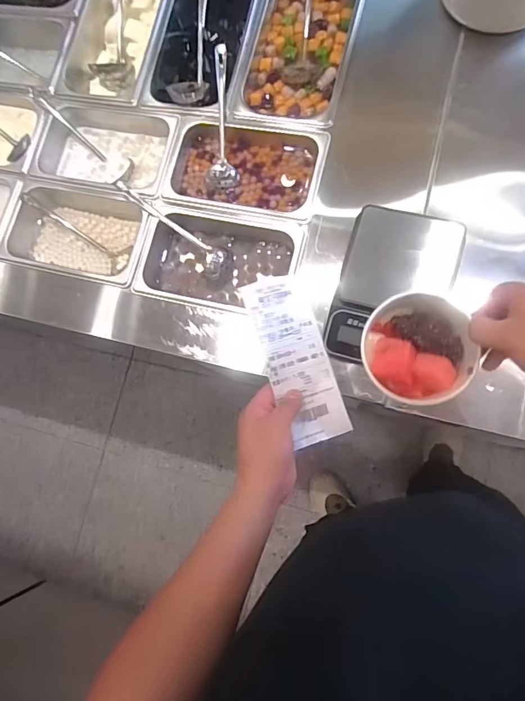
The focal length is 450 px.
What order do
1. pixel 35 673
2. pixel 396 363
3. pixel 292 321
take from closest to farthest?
pixel 396 363 < pixel 292 321 < pixel 35 673

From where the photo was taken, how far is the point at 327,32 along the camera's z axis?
0.744 m

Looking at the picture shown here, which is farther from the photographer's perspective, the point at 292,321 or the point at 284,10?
the point at 284,10

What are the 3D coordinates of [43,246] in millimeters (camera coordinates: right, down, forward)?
(-390, -185, 790)

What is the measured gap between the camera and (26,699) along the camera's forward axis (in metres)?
1.201

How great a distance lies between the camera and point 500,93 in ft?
2.198

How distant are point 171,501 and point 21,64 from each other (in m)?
1.179

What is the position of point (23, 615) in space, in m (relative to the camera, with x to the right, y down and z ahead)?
(-0.681, 0.754, 1.267)

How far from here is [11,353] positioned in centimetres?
153.8

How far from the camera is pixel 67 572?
1.359m

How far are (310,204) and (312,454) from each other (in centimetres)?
88.9

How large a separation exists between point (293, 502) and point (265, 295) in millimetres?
1011

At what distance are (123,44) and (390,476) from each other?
1.277m

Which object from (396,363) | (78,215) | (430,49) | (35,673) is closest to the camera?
(396,363)

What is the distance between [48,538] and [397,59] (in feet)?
5.078

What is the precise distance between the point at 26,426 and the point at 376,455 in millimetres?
1168

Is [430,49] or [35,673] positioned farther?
[35,673]

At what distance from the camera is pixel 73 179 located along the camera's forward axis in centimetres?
76.4

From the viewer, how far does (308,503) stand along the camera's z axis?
137.0 cm

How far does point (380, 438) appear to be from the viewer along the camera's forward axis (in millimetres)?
1370

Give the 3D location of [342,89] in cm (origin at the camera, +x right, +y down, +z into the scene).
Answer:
(12.7, -41.4, 70.7)

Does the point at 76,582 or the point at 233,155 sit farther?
the point at 76,582

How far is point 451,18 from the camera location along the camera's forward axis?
0.680 meters
